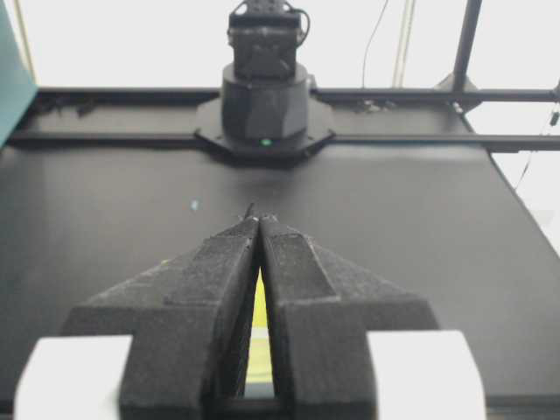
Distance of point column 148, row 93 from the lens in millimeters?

892 millimeters

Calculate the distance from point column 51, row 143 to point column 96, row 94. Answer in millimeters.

167 millimeters

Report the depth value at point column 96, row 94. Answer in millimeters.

898 millimeters

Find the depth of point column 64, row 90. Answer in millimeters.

898 millimeters

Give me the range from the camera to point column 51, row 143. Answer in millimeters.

762 millimeters

